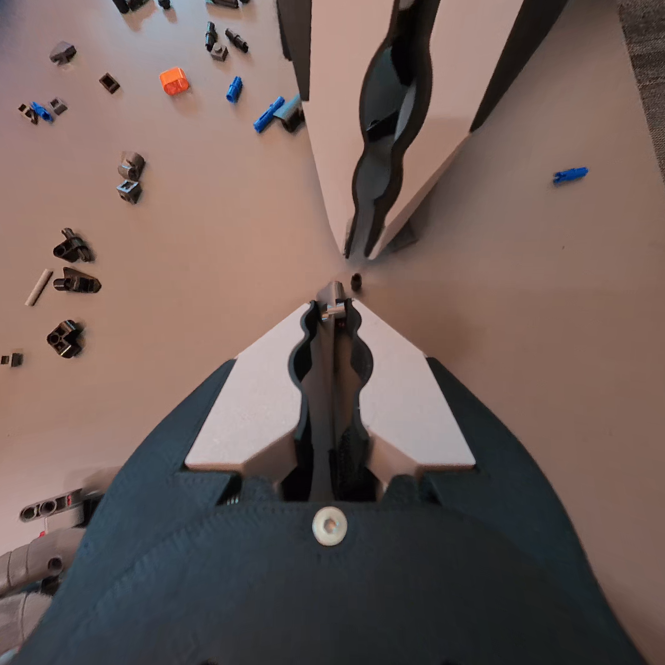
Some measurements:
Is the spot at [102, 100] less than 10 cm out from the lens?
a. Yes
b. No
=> b
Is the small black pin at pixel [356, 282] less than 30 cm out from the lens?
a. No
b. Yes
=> b
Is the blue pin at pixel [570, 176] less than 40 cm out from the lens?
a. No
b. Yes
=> b
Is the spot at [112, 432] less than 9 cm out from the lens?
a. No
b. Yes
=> a
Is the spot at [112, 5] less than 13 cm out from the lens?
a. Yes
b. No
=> b
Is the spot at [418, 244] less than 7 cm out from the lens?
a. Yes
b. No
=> b
